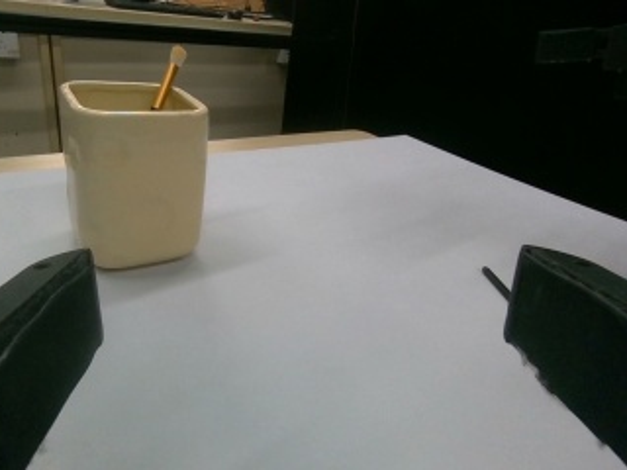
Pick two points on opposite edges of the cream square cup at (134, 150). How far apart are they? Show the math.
Real size ≈ 13.3 cm
Edge pixels: (134, 83), (134, 265)
Apparent size = 265 - 83 = 182 px
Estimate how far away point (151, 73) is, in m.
1.556
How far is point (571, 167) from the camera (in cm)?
102.0
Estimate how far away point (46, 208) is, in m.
0.353
